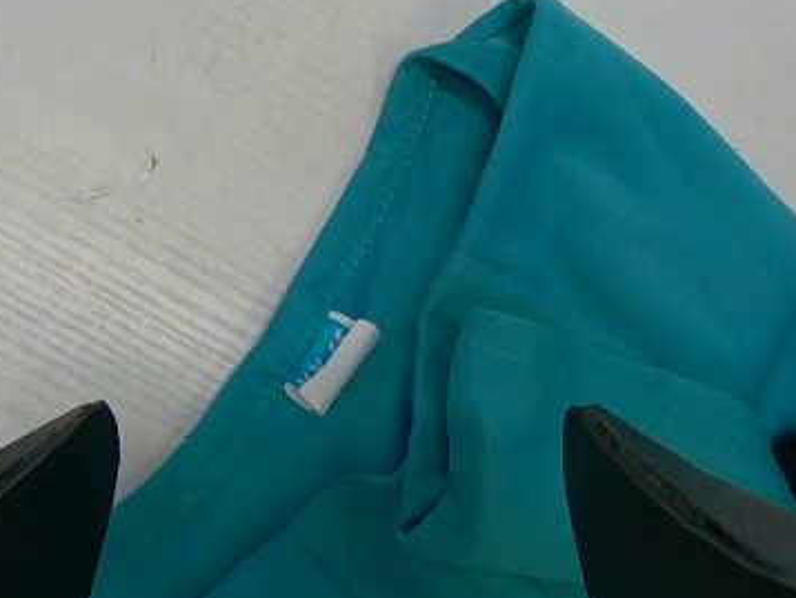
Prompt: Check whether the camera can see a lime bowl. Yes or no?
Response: no

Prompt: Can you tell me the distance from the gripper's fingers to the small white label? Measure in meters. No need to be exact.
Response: 0.07 m

